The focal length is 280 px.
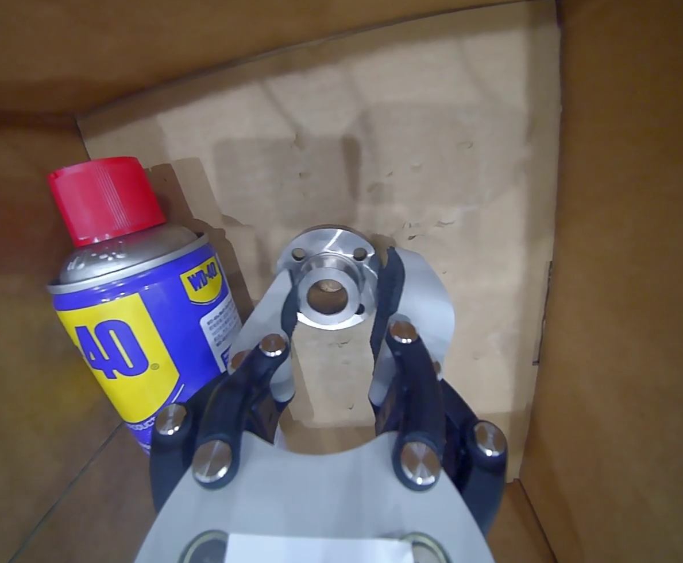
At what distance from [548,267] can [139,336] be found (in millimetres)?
179

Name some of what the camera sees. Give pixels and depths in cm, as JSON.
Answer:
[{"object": "metal flange", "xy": [330, 268], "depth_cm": 12.0}, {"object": "can", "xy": [137, 318], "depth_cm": 8.9}]

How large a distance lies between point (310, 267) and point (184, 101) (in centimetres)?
9.2

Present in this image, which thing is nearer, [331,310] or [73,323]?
[73,323]

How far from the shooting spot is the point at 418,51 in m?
0.10

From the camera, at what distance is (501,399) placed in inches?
6.73

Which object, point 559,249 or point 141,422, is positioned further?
point 559,249

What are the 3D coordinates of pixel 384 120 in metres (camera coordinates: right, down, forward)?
(0.017, -0.067, 0.112)

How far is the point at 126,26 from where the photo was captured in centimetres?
6.4

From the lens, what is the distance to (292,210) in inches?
5.11

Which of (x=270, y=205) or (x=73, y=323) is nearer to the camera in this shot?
(x=73, y=323)

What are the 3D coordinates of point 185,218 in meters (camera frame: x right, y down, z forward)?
(-0.080, -0.032, 0.134)

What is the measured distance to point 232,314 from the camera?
12.4 cm

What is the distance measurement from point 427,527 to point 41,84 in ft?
0.55

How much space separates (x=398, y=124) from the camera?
113 mm

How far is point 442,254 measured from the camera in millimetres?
135

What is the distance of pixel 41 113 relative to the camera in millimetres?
98

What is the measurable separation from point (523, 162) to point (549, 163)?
0.01 m
